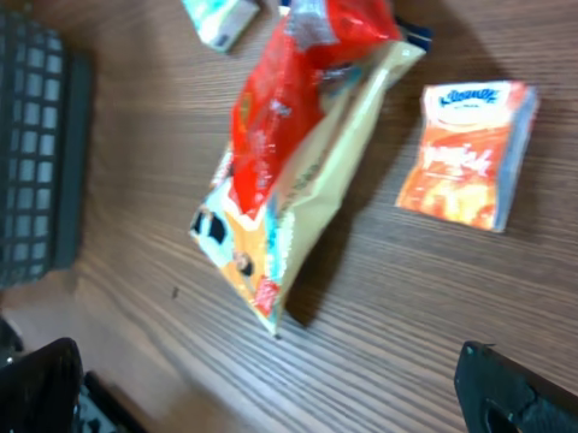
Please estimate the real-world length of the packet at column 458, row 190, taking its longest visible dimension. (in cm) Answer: 7.1 centimetres
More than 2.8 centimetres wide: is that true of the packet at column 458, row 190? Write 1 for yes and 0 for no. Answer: 1
